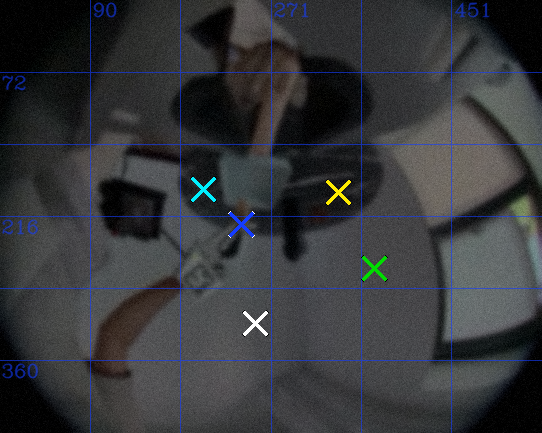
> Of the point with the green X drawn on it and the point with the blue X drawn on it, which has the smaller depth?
point with the blue X drawn on it
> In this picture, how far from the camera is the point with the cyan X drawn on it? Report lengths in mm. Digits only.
385
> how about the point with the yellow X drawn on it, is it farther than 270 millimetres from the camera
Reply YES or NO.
YES
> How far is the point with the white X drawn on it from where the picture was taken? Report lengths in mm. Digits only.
804
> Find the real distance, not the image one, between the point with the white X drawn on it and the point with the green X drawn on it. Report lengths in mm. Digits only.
925
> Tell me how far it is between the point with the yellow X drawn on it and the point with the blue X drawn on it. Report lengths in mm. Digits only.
350
